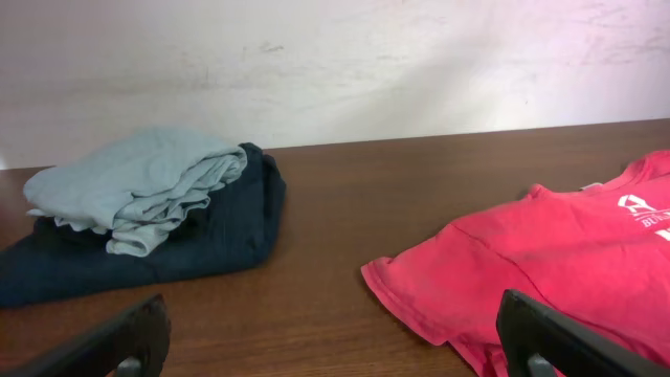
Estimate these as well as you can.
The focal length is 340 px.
Input: What's the distance to the grey garment @ 129,190 from the camera position in centimeters?
Output: 32
Input: The gripper must shift which way to line up with the grey garment @ 129,190, left or right?
Output: left
Input: Need the left-right offset of the dark cloth @ 57,266 wrt the fingertips. (in centimeters) Positive means left.
Output: 26
